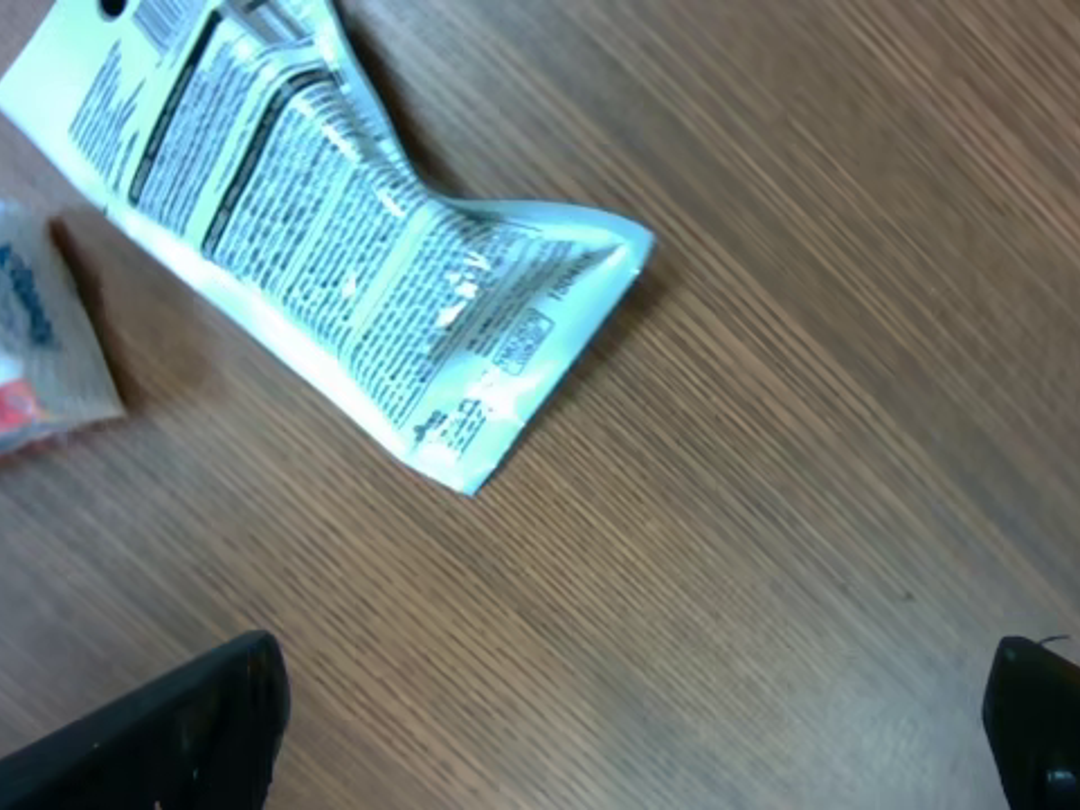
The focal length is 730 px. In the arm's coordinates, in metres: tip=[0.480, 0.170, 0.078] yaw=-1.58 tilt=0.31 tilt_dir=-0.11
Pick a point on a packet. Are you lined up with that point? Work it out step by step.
Packet: pixel (16, 372)
Spot straight below the gripper: (626, 499)
Error right in the picture ~ -0.129 m
Error up in the picture ~ 0.033 m
Picture right, in the arm's axes = (cos(yaw), sin(yaw)) = (cos(-1.58), sin(-1.58)) = (-0.009, -1.000)
Picture up, in the arm's axes = (-sin(yaw), cos(yaw)) = (1.000, -0.009)
Move = error right * picture right + error up * picture up = -0.129 * (-0.009, -1.000) + 0.033 * (1.000, -0.009) = (0.034, 0.129) m
Goal = tip + move = (0.480, 0.170) + (0.034, 0.129) = (0.514, 0.299) m
Length of the move = sqrt(0.034**2 + 0.129**2) = 0.133 m
Lined up (within 0.02 m)? 0.133 >= 0.02, so no
